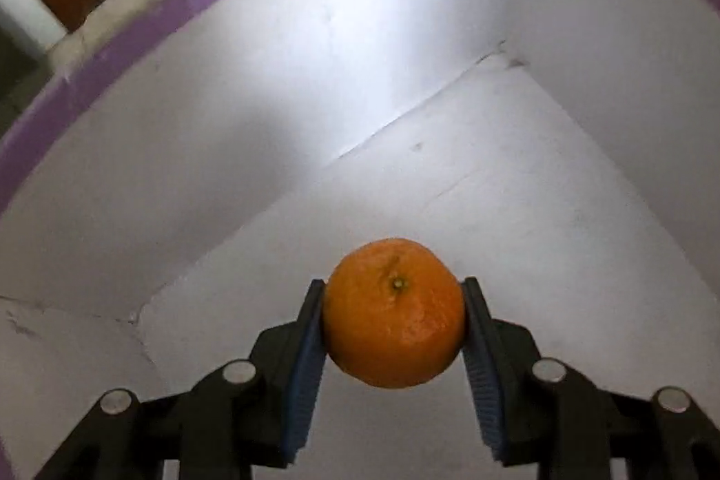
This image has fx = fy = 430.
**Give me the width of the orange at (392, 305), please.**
Around 3.5 cm, I'd say.

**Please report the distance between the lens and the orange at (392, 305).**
It's 9.3 cm away.

